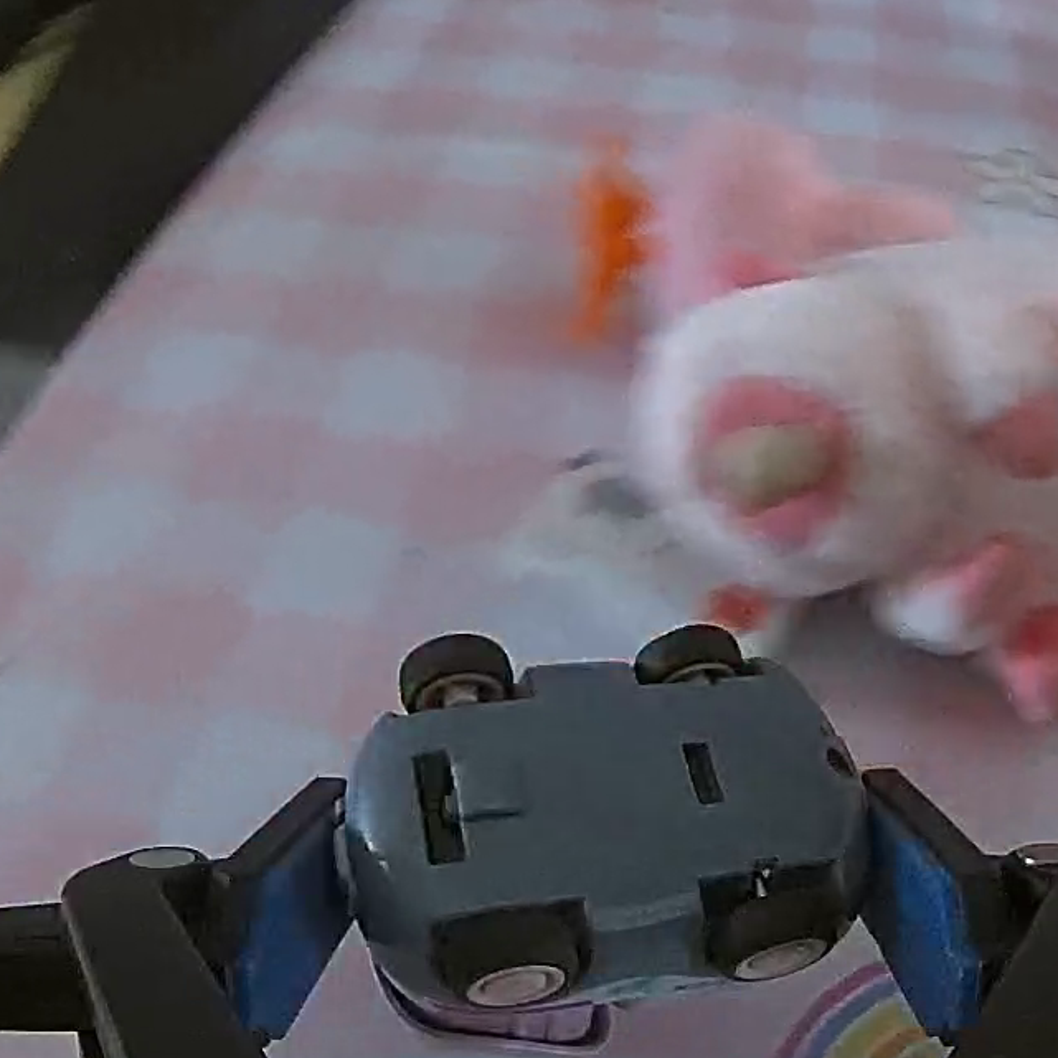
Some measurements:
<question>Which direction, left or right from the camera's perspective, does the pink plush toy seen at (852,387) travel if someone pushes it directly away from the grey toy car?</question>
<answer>Right.</answer>
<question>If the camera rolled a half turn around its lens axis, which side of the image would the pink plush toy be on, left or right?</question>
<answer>Left.</answer>
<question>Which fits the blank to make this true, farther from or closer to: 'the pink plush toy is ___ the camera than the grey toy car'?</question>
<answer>Farther from.</answer>
